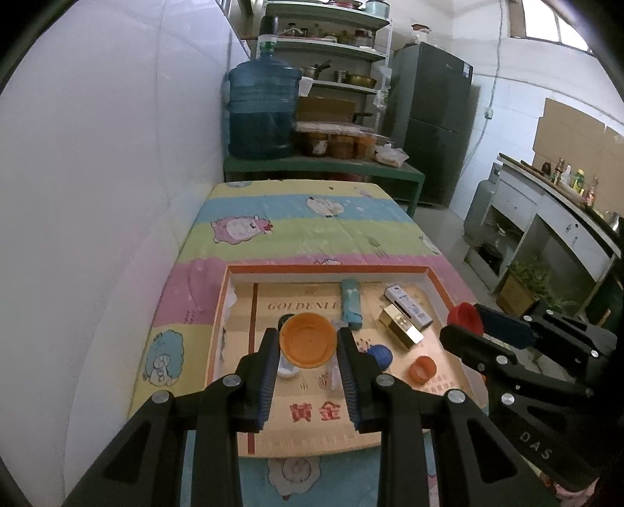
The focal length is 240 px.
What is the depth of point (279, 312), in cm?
29.0
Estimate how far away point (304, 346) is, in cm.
12.2
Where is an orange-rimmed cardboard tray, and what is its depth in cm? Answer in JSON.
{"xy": [308, 421], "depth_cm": 19.2}
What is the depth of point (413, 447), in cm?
4.7
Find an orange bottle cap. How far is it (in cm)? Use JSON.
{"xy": [308, 338], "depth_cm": 12.4}
